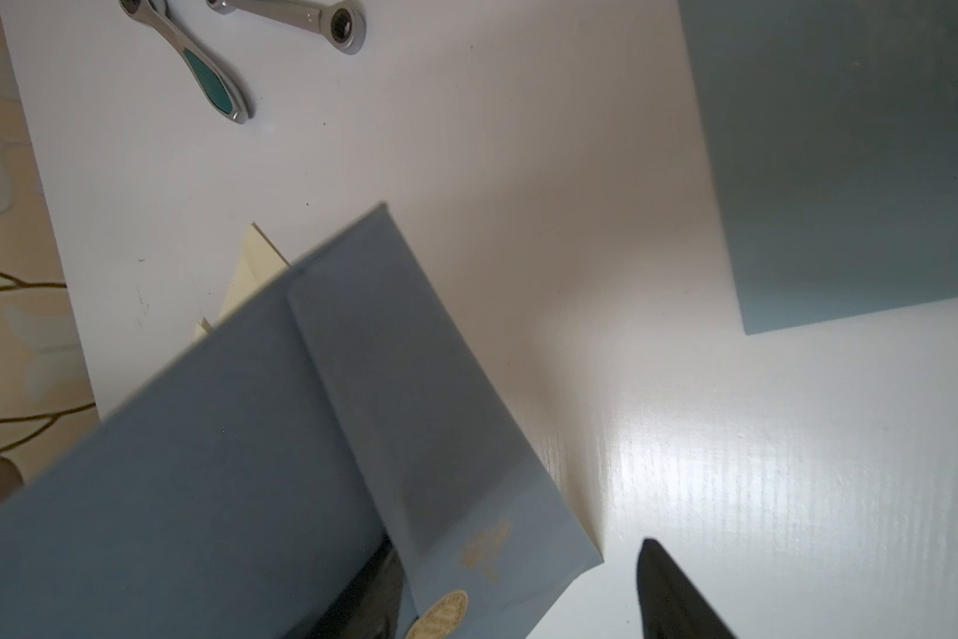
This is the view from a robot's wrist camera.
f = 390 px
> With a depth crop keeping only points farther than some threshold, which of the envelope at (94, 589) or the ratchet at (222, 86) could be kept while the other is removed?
The ratchet
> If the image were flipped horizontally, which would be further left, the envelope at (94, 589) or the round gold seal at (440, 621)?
The round gold seal
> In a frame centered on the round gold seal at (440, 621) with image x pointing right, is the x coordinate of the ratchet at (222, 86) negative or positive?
Negative
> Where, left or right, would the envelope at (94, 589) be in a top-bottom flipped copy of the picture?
Left
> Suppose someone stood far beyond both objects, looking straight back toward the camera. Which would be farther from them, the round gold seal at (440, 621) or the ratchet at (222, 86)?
The round gold seal
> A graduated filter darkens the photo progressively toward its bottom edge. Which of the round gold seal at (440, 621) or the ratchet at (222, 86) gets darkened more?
The round gold seal
